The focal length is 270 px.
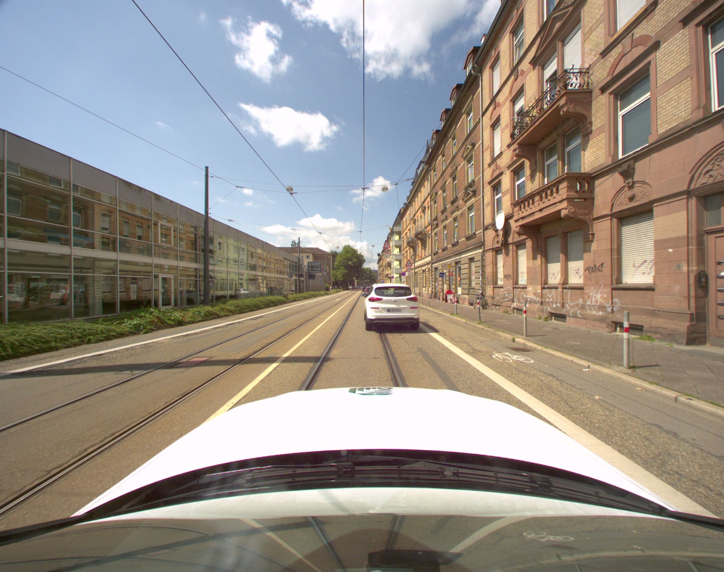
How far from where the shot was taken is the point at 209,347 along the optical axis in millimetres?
6987

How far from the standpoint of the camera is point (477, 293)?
16.8 m

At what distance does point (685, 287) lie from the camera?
616 centimetres

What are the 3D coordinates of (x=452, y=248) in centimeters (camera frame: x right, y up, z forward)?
(708, 298, 2260)

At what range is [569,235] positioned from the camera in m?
9.96

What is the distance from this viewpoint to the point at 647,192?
7015mm

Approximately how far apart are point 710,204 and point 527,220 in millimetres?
4894

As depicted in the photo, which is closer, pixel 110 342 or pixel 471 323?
pixel 110 342

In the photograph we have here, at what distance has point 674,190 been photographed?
6342 millimetres

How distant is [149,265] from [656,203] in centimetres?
2295

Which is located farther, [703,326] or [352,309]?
[352,309]

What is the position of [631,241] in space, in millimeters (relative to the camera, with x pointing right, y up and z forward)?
(7454, 1197, 7646)

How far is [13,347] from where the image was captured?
21.0 ft

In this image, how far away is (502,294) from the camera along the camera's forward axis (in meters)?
14.4

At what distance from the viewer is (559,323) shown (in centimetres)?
961

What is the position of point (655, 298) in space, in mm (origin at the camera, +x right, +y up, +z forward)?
(7223, -343, 6786)

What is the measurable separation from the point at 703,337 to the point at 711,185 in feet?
10.7

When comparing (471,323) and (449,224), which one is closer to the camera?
(471,323)

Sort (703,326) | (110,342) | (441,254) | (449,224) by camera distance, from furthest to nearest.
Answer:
(441,254), (449,224), (110,342), (703,326)

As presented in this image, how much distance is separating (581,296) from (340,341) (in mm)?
8238

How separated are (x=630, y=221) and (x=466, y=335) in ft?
18.1

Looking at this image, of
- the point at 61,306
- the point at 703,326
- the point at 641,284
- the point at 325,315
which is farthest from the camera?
the point at 61,306

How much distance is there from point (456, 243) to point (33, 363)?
21.6 m
